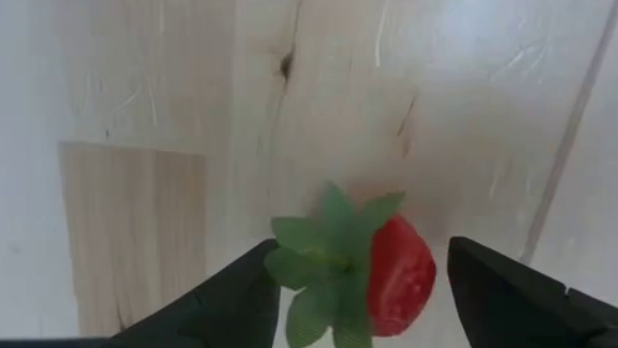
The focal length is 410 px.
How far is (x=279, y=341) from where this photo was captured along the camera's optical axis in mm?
126

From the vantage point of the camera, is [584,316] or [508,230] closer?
[584,316]

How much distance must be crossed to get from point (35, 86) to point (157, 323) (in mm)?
73

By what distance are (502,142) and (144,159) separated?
0.094 metres

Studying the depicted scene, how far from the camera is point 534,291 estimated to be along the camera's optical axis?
70 millimetres

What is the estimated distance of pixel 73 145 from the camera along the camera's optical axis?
0.107m

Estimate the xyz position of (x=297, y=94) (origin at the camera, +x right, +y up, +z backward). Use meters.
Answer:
(-0.003, 0.020, -0.102)

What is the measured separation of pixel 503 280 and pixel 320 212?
5.0cm

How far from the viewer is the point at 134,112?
104mm

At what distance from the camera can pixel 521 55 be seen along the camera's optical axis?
9.7cm

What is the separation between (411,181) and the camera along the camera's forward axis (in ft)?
0.356

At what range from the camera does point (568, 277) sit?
0.118 m

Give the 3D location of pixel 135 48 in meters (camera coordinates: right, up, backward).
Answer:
(-0.041, 0.030, -0.099)

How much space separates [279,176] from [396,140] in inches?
1.27

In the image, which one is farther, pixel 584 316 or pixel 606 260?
pixel 606 260

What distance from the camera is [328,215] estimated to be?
109 millimetres

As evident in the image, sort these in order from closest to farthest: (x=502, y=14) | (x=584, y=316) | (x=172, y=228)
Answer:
(x=584, y=316)
(x=502, y=14)
(x=172, y=228)

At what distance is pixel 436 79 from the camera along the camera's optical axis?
10.0 centimetres

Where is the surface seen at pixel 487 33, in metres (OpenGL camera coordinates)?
(0.043, 0.034, -0.096)

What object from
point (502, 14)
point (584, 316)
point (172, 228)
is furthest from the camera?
point (172, 228)

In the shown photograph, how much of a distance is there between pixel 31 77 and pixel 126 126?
2.4 centimetres

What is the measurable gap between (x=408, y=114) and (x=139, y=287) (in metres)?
0.092
